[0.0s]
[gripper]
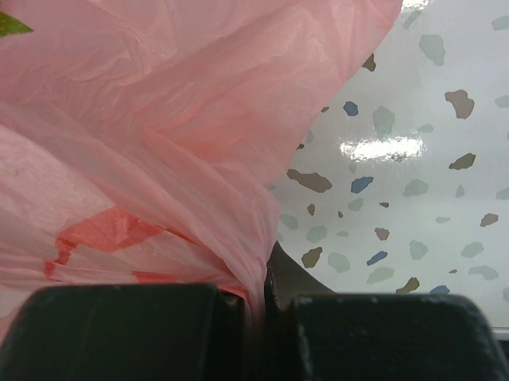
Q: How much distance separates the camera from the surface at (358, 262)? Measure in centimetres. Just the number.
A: 22.7
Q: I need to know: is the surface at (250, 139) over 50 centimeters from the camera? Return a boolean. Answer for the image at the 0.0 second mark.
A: False
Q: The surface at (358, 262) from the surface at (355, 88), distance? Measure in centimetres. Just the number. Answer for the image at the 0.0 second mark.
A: 12.1
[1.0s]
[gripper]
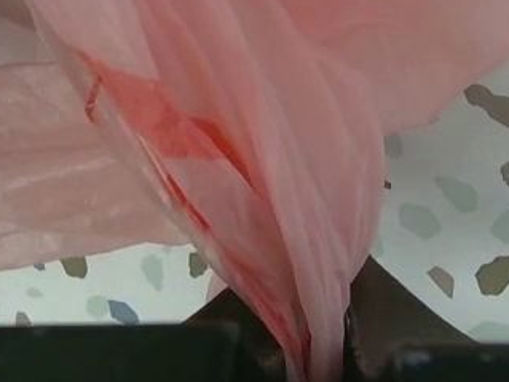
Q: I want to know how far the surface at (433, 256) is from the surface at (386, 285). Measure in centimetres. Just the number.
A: 12.9
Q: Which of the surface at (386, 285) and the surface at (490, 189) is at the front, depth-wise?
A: surface at (386, 285)
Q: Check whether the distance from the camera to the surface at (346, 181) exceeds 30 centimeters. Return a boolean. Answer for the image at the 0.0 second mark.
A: False
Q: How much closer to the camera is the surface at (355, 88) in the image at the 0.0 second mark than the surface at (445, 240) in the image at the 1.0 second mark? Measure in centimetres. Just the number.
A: 3.1
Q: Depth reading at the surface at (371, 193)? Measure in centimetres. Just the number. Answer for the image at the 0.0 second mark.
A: 20.7
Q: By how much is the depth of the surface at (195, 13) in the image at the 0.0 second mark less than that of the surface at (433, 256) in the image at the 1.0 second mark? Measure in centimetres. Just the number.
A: 4.3
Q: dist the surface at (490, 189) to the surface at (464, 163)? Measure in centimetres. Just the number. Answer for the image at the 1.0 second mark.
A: 1.2
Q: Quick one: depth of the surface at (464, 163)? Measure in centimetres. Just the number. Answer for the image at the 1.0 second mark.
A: 20.2
